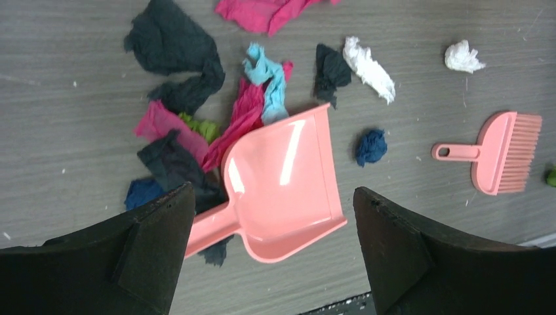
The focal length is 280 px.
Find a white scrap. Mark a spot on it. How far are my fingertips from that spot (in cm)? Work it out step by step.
Where the fingertips would meet: pixel (273, 193), depth ≈ 14.9 cm
White scrap: pixel (365, 67), depth ≈ 28.8 cm
Ahead = object depth - fingertip depth = 28.8 - 14.9 = 13.9 cm
Right of the fingertips ≈ 9.2 cm
Down from the fingertips ≈ -11.1 cm
Total distance = sqrt(ahead^2 + right^2 + down^2) = sqrt(13.9^2 + 9.2^2 + (-11.1)^2) = 20.0 cm
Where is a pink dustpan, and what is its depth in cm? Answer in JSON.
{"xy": [280, 211], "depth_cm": 30.8}
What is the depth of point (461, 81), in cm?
35.4
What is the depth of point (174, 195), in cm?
12.5
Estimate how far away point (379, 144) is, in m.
0.31
